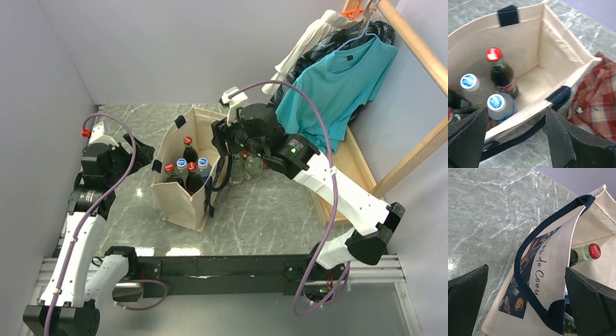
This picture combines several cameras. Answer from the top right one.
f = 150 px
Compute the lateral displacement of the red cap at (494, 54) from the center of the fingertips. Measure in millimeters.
The off-center distance of the red cap at (494, 54) from the gripper centerline is 42 millimeters left.
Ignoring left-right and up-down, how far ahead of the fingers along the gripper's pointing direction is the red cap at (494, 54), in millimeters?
The gripper's remaining advance to be level with the red cap at (494, 54) is 133 millimeters.
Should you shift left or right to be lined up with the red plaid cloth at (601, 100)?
For alignment with the red plaid cloth at (601, 100), the direction of travel is right.
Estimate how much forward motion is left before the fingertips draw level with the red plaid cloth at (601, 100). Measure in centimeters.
The axial distance from the jaws to the red plaid cloth at (601, 100) is 18.8 centimeters.
